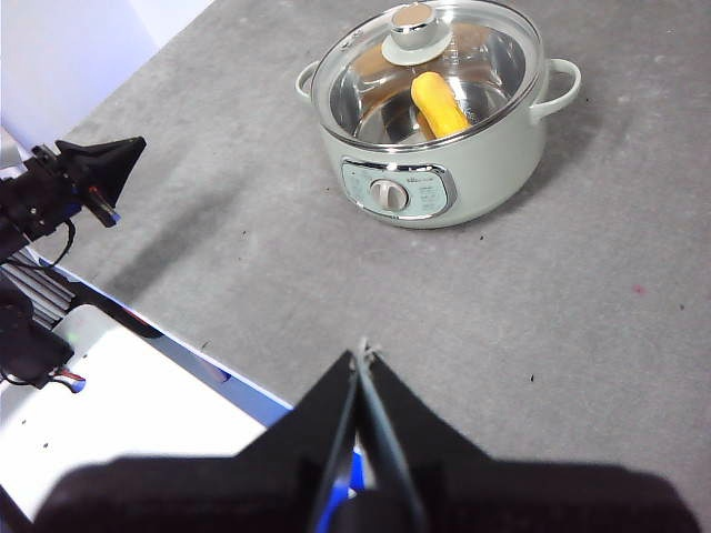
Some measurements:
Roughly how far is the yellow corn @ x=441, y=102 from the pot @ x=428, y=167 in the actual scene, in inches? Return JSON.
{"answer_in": 4.8}
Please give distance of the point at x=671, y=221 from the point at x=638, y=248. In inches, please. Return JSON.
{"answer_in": 1.8}
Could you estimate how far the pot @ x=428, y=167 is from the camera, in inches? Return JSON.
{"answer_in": 18.1}
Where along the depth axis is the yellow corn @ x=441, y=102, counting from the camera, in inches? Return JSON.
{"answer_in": 21.4}
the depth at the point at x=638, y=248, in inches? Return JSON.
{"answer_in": 19.1}
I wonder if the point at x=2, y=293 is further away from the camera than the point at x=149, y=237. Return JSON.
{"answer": false}
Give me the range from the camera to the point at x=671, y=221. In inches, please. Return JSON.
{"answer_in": 19.4}
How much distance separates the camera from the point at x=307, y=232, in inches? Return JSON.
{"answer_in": 23.9}
